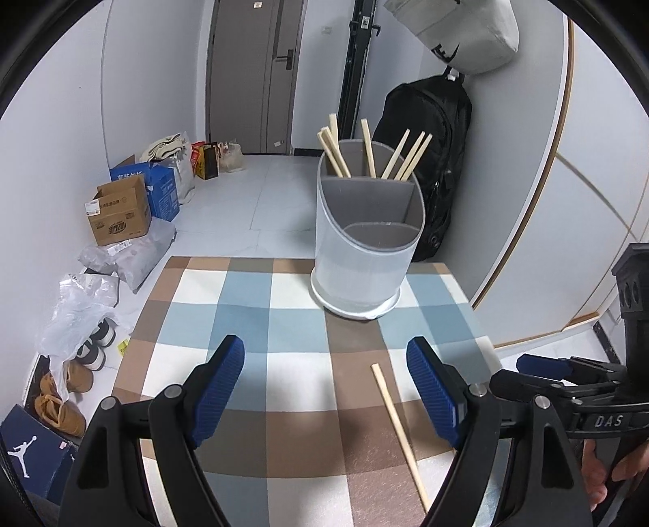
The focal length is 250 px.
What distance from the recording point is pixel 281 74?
1708mm

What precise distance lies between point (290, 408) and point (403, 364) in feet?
0.409

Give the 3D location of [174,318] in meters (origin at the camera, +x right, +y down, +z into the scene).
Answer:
(-0.174, 0.048, 0.251)

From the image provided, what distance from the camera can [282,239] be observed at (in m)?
1.141

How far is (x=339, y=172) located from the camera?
24.9 centimetres

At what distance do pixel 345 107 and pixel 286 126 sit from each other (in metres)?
0.622

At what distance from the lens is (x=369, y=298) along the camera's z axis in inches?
10.44

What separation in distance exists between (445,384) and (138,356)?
0.278m

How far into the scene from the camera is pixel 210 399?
72mm

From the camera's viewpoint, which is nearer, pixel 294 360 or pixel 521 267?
pixel 294 360

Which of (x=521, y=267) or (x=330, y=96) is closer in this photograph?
(x=521, y=267)

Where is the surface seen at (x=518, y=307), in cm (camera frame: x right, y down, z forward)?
(50.0, 7.9, 49.4)

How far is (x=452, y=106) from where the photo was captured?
336mm

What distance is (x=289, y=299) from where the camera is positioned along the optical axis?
0.302 meters

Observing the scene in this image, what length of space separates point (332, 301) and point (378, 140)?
424mm

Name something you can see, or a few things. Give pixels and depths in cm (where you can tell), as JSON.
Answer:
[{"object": "grey door", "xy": [252, 73], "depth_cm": 165.7}, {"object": "white cabinet", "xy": [568, 203]}, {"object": "checked tablecloth", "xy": [252, 324], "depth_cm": 26.5}, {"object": "grey utensil holder", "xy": [365, 243], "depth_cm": 21.7}, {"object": "black backpack", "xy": [426, 162], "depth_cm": 38.6}]

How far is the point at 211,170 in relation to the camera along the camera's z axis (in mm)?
1628
